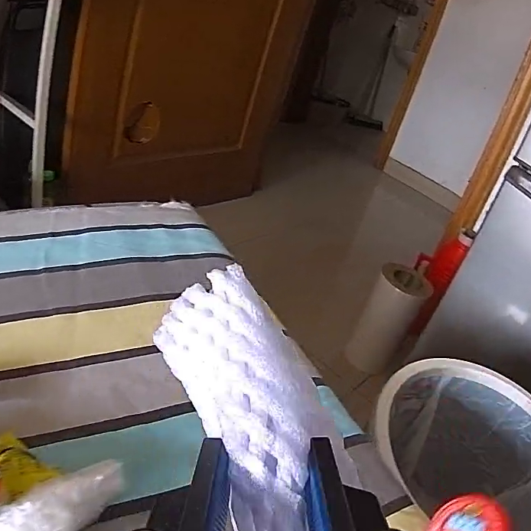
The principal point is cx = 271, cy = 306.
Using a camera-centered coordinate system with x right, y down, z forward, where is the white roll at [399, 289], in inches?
(11.2, -3.4, 39.3)
